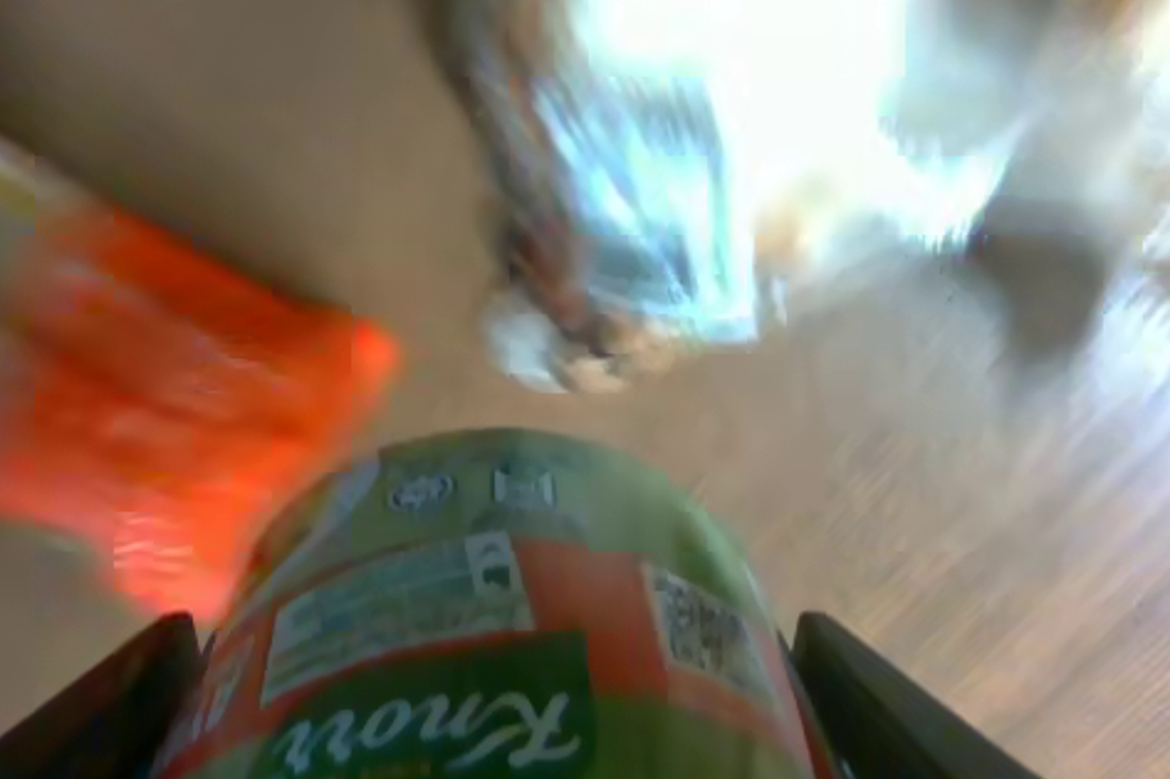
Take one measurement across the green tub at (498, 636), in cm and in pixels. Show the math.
Real size ~ 5.0 cm
Edge pixels: (226, 618), (768, 618)
Size in the image = 768 - 226 = 542 px
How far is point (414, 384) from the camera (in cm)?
19.1
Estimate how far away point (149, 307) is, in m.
0.164
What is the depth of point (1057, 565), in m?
0.197
